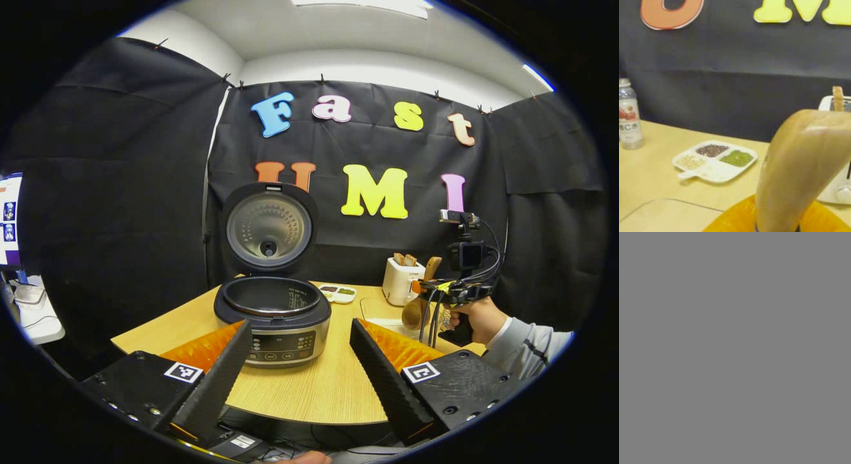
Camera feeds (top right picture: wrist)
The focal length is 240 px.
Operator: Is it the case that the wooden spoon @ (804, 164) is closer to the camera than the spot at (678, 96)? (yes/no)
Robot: Yes.
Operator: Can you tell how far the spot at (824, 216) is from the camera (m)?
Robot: 0.107 m.
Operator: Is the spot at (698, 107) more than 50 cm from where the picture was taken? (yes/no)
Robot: Yes.
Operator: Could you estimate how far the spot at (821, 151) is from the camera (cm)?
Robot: 7.2 cm.
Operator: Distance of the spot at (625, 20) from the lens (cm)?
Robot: 81.6 cm.
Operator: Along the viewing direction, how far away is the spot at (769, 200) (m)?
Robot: 0.084 m.
